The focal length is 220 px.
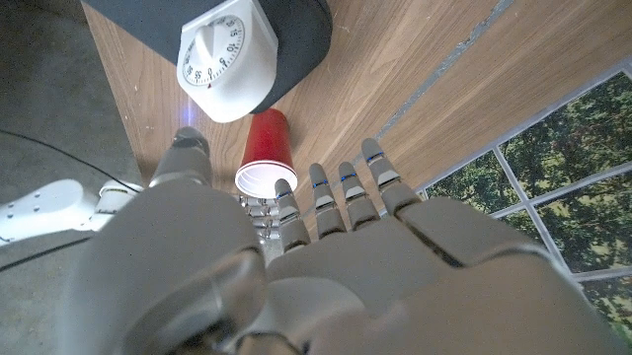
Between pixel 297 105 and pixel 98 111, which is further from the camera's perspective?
pixel 98 111

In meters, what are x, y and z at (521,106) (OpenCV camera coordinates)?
(0.413, -0.136, 0.434)

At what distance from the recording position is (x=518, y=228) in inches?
18.01

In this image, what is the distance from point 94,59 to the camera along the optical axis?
3.471ft

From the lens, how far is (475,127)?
1.561 ft

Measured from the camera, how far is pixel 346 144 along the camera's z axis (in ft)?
1.652

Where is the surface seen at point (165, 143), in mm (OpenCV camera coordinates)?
(-309, -76, 469)

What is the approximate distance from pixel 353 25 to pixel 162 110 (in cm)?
34.7

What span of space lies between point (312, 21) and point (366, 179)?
472 millimetres

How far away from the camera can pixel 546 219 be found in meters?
0.424

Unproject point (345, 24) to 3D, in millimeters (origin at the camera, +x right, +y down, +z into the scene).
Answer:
(45, -193, 292)

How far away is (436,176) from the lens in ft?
2.082

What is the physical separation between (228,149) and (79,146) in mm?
836

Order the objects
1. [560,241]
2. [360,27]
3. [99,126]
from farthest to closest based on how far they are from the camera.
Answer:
[99,126] → [560,241] → [360,27]

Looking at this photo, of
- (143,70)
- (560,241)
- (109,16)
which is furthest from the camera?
(560,241)

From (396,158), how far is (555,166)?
28.5 cm

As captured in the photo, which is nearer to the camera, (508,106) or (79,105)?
(508,106)

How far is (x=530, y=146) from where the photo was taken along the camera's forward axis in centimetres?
45.4

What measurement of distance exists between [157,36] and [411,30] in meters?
0.309

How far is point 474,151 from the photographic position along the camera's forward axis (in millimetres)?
546

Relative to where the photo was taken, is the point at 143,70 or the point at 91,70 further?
the point at 91,70

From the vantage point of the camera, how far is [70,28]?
3.551 ft

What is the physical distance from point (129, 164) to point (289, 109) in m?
0.886
